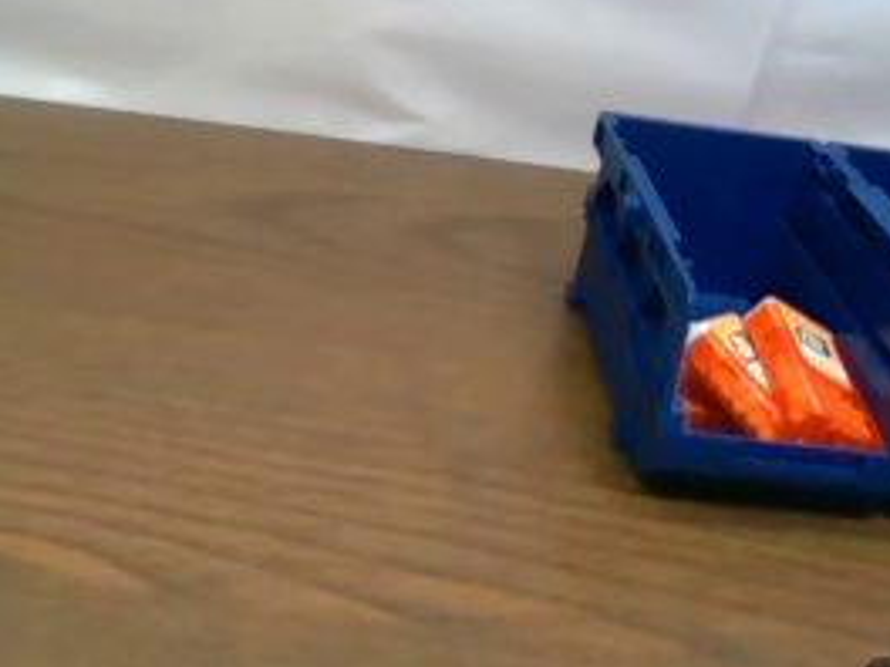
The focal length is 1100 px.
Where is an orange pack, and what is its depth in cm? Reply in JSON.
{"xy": [824, 405], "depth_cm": 37.3}
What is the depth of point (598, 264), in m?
0.445
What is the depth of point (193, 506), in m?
0.354
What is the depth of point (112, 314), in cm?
44.5
